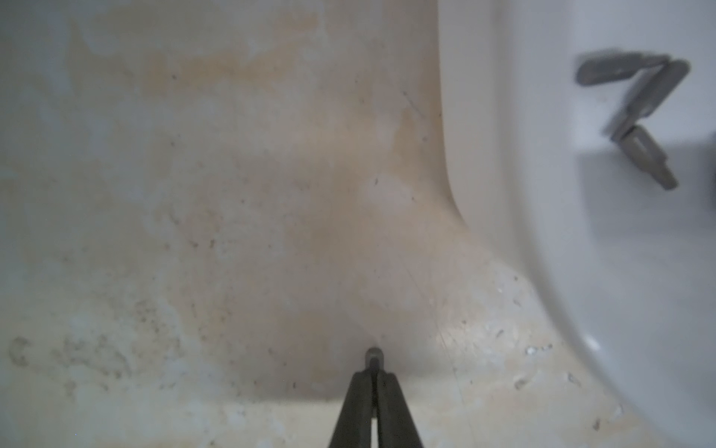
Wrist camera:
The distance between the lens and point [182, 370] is 100 mm.
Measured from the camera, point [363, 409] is 72 mm away.
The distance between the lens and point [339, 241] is 91 mm.
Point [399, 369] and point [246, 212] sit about 81 mm from each other.
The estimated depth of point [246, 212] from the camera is 89 mm.
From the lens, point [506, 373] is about 100 mm away.
